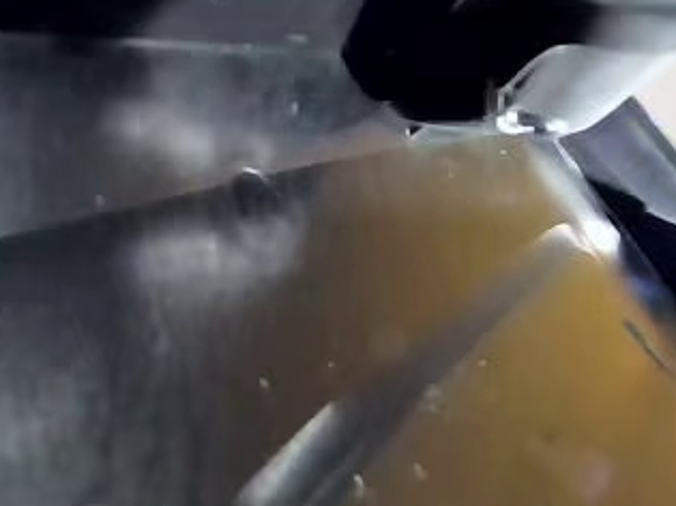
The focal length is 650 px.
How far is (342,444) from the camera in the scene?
0.094m

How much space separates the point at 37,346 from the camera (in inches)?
2.77

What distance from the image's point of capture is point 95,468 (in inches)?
2.70

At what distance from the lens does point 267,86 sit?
0.105 meters

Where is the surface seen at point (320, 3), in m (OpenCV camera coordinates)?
(-0.003, -0.038, 0.098)

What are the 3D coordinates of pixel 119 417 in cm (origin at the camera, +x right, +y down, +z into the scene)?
(-2.5, 1.9, 7.3)

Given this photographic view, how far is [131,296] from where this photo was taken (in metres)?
0.080

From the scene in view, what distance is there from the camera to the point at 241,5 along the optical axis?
0.096 m

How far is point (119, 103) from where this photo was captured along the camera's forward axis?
0.082 metres

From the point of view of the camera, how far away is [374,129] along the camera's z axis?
0.126 metres

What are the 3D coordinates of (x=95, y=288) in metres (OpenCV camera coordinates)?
(-0.030, 0.004, 0.077)

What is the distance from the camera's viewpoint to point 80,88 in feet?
0.257

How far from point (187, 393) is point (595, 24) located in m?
0.059
